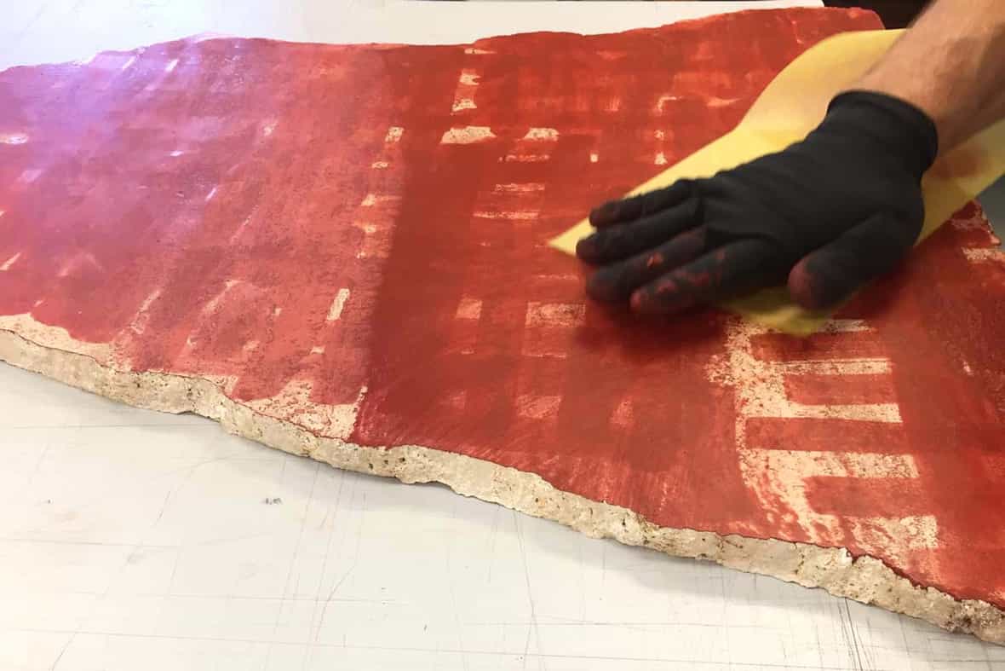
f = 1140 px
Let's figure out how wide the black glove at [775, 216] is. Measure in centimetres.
8.7cm
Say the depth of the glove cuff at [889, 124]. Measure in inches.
26.7in
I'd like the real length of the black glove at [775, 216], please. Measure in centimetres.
21.0cm
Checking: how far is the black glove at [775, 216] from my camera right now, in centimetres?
63.7cm
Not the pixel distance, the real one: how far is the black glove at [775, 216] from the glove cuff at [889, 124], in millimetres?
106mm
